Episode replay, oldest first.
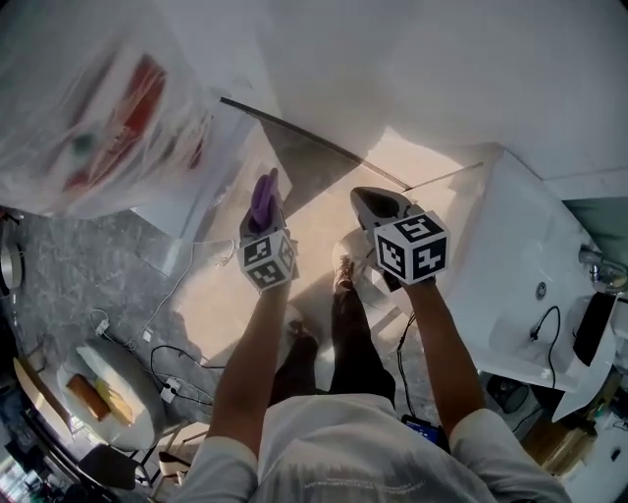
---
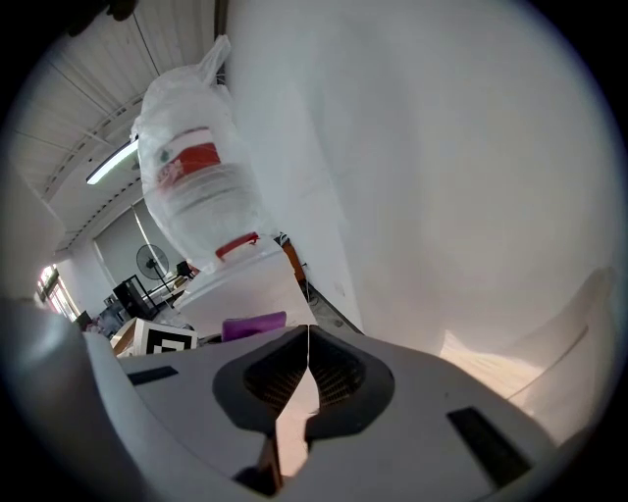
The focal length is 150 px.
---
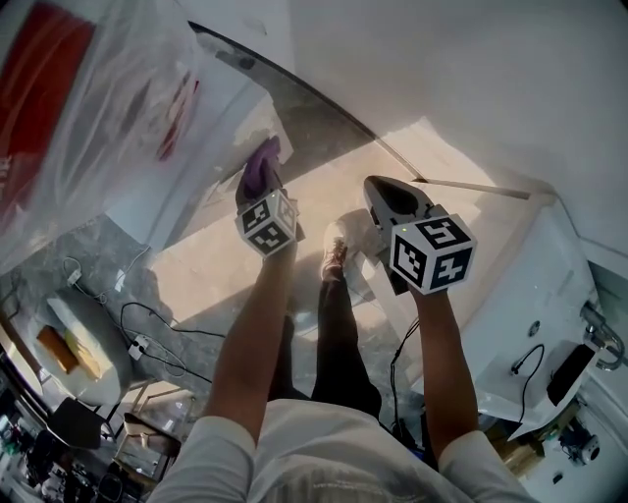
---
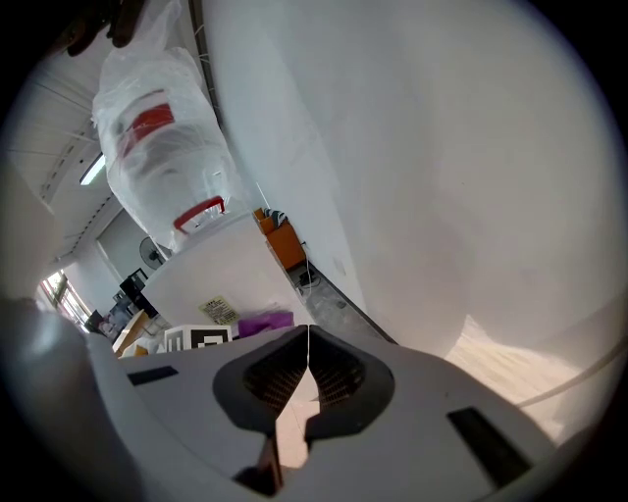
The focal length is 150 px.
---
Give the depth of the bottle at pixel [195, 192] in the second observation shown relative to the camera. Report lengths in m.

0.247 m

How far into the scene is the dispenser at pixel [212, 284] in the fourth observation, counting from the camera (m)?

0.236 m

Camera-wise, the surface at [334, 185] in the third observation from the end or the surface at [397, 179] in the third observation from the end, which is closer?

the surface at [397, 179] in the third observation from the end

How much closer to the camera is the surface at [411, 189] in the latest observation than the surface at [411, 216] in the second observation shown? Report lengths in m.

0.062 m

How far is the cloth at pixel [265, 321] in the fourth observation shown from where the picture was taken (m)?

0.283 m

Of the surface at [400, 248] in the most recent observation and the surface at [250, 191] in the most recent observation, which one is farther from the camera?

the surface at [250, 191] in the most recent observation

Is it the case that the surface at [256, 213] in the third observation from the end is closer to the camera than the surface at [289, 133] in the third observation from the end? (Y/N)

Y

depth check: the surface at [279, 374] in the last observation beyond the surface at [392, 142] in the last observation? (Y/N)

N

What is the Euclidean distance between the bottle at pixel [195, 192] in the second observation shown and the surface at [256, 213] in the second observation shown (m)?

0.144 m

